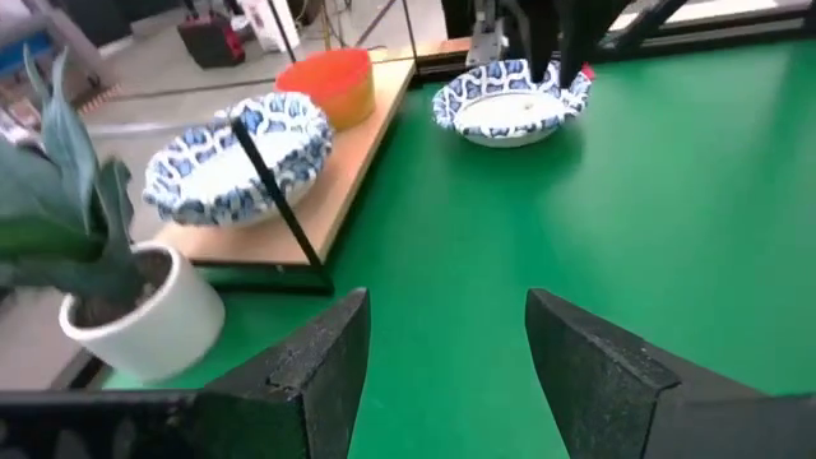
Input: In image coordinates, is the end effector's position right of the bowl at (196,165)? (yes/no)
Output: Yes
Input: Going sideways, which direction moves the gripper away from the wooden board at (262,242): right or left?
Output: Right
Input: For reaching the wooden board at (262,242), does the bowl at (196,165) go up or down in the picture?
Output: Down
